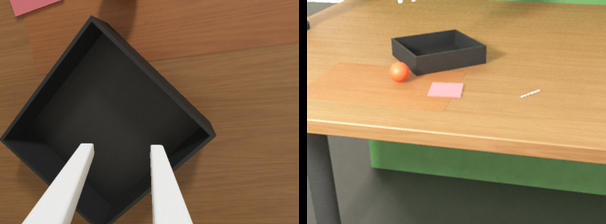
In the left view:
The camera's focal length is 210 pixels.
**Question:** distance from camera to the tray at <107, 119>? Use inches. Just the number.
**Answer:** 10.2

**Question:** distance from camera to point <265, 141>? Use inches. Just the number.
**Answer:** 9.5

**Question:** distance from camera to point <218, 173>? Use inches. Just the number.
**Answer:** 10.2

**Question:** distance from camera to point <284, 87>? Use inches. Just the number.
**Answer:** 8.8

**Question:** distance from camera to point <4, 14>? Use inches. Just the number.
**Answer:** 9.7

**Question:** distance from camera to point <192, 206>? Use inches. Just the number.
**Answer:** 10.8

